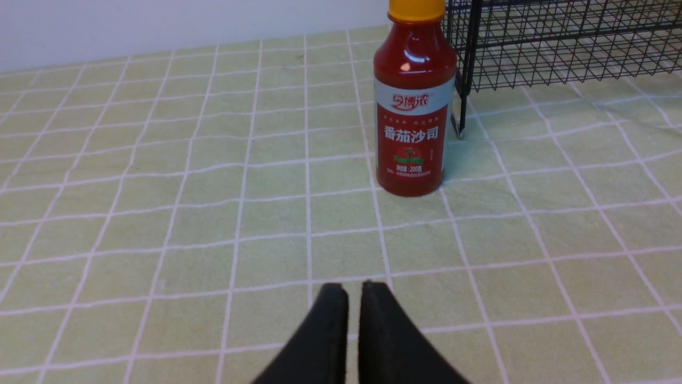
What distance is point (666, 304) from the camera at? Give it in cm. Roughly 25.9 cm
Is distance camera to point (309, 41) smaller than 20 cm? No
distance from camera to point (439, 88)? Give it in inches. Roughly 11.1 in
